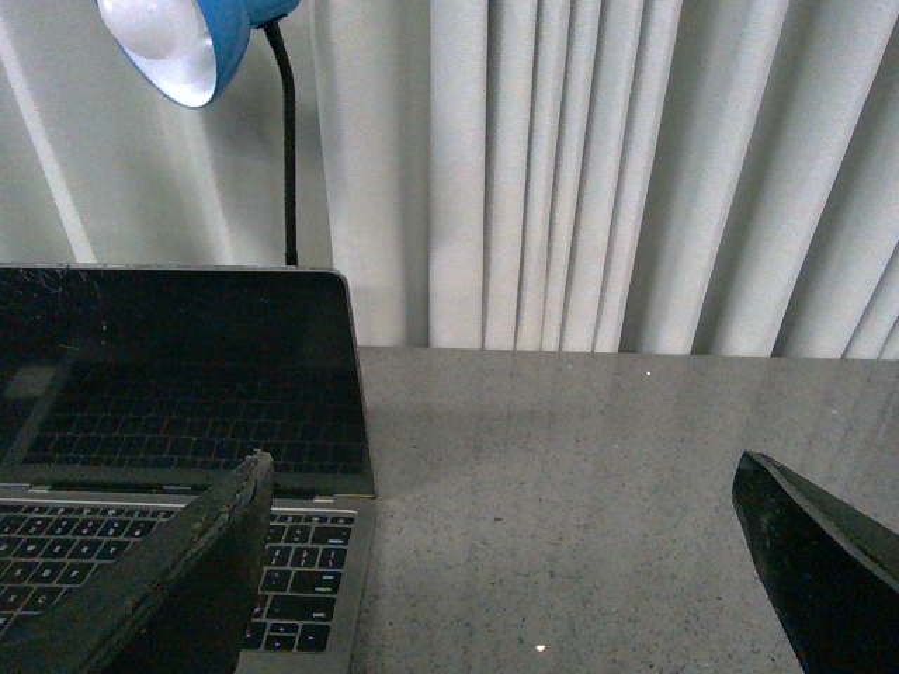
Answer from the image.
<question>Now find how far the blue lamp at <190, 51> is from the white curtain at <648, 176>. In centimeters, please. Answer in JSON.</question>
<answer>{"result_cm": 38.5}</answer>
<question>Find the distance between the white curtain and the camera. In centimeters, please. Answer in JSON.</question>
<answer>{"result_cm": 51.4}</answer>
